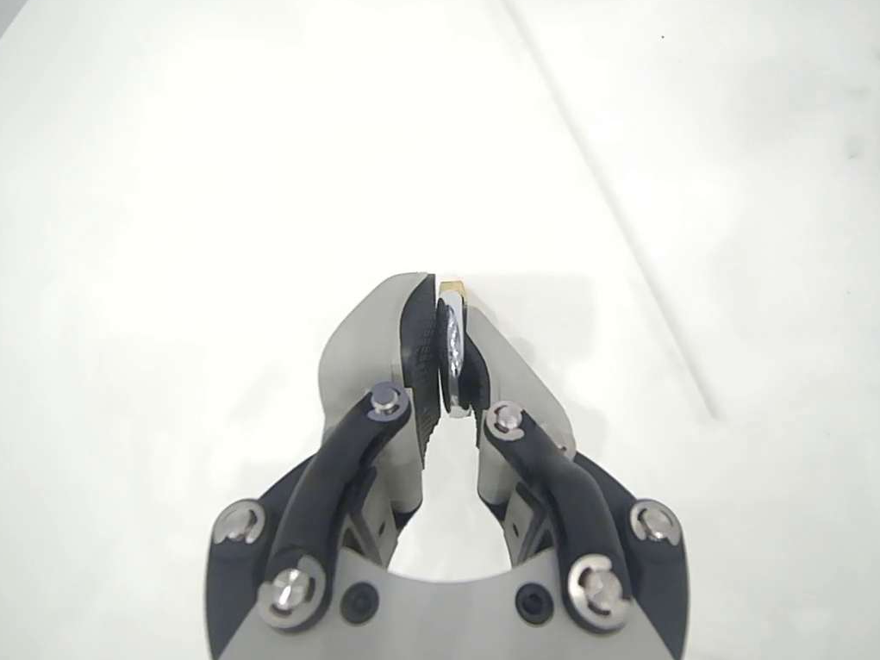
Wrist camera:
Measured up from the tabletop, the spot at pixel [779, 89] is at 0.0 cm.
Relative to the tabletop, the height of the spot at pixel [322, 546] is 10.3 cm.
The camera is 16.4 cm above the tabletop.
